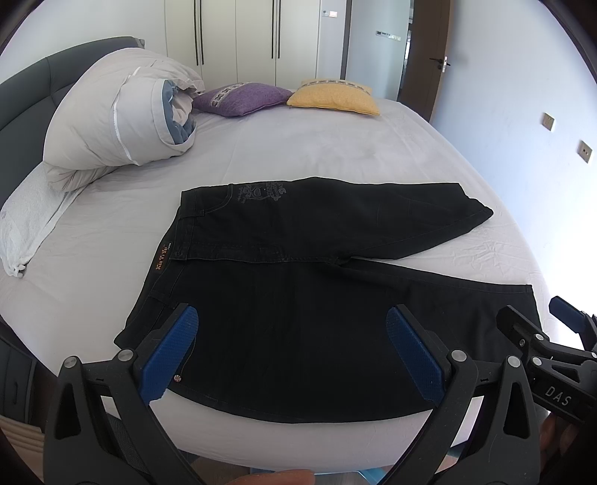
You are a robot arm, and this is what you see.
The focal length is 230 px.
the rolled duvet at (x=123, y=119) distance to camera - 386 mm
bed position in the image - (x=317, y=157)
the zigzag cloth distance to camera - Not found
